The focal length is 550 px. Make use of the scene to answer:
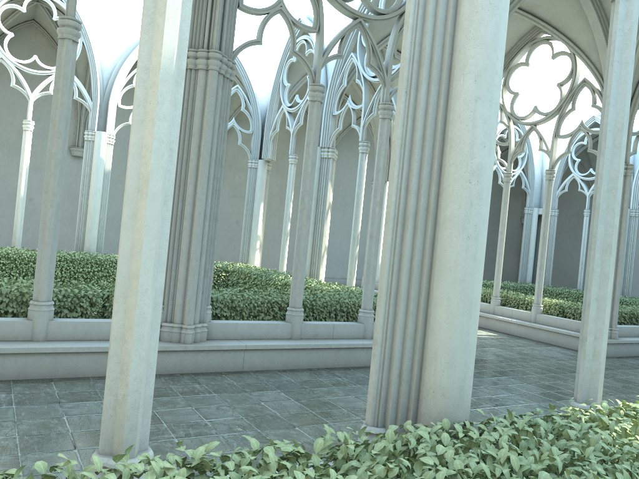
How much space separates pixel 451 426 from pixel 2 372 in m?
5.03

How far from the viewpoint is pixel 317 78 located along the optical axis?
26.6 feet

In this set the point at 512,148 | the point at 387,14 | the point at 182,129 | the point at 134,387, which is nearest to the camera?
the point at 134,387

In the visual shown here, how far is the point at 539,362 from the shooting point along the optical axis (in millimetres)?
10038

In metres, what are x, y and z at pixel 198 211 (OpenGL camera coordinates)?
(-1.52, 0.36, -6.96)

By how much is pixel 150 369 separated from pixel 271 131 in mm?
14122

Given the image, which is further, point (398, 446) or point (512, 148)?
point (512, 148)

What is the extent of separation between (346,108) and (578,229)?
719 inches

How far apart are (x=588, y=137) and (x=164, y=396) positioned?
11025mm

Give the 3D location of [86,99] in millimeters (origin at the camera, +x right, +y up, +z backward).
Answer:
(-6015, 3616, -14283)

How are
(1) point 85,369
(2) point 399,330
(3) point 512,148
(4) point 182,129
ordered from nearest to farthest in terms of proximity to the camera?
(2) point 399,330
(1) point 85,369
(4) point 182,129
(3) point 512,148

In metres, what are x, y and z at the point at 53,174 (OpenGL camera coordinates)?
(-3.03, 0.74, -6.30)

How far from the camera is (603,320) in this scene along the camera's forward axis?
13.2 ft

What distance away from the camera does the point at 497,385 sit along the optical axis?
7877mm

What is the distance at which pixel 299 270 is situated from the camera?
8.00 m

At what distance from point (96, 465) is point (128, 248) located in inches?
34.0

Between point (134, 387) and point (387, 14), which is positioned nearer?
point (134, 387)

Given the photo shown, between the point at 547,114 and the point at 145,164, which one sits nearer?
the point at 145,164

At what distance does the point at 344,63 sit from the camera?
12978 millimetres

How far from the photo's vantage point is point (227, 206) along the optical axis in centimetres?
2079

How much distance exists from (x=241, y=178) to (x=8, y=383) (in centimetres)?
1571

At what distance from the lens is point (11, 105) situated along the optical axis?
17.1 meters

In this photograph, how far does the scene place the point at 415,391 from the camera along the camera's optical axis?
304 cm
